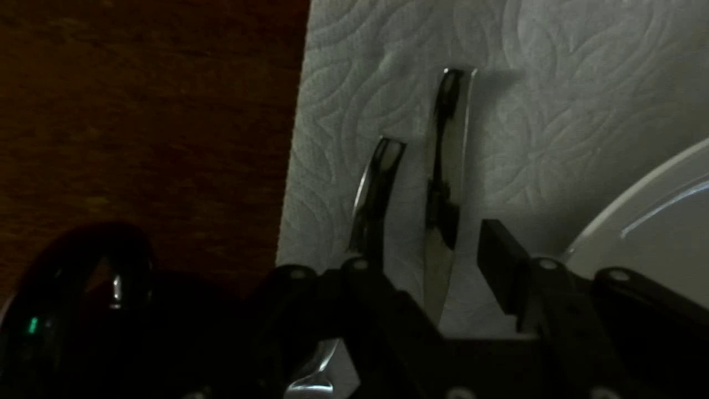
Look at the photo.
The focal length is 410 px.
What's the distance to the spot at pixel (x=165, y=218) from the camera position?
approximately 15.4 centimeters

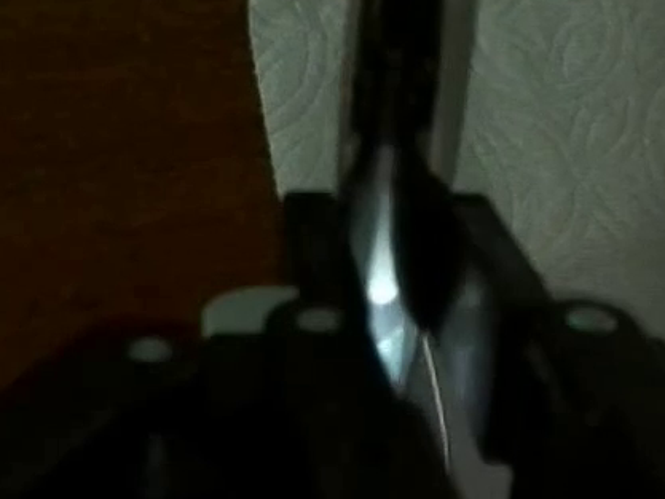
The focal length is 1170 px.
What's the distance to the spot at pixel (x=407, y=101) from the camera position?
approximately 16.2 centimeters

